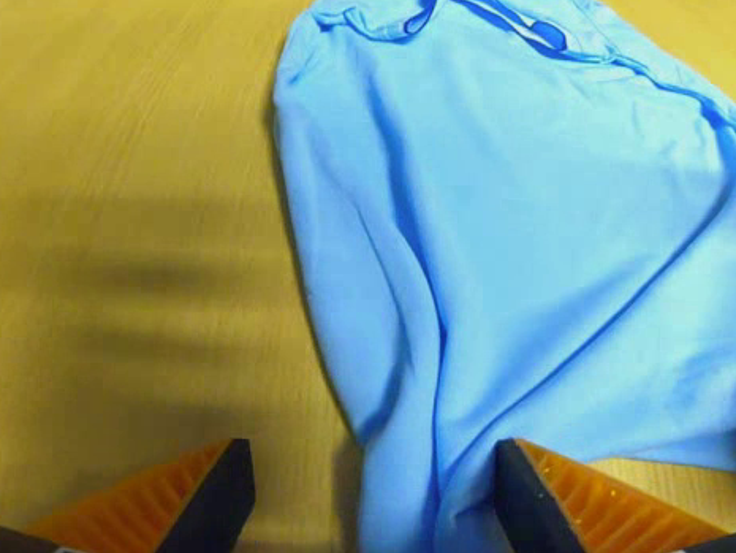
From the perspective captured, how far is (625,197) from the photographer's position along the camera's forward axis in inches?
8.67

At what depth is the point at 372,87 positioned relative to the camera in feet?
0.822

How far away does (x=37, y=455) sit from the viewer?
13.4cm

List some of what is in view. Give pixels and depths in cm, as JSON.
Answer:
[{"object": "light blue short-sleeved polo shirt", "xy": [540, 208], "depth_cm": 21.1}, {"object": "round pale wooden worktop", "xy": [2, 208], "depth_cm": 19.2}]

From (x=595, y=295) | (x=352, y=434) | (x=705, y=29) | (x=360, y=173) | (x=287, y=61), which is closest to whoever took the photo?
(x=352, y=434)

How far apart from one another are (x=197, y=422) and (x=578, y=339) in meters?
0.135

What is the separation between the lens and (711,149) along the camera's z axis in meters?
0.250

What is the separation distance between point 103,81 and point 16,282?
0.158m

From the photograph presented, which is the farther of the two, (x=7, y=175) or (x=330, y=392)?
(x=7, y=175)

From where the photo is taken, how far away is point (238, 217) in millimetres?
199

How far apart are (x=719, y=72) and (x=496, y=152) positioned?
294mm

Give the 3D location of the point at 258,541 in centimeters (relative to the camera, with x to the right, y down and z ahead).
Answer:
(-3.2, 9.0, 13.0)

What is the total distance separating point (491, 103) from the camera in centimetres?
25.4

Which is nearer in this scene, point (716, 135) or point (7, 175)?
point (7, 175)

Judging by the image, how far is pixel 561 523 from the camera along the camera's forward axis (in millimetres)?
96

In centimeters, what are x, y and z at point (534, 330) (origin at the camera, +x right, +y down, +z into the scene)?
(6.0, 2.3, 17.5)

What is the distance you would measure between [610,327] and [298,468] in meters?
0.124

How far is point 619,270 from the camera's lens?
193mm
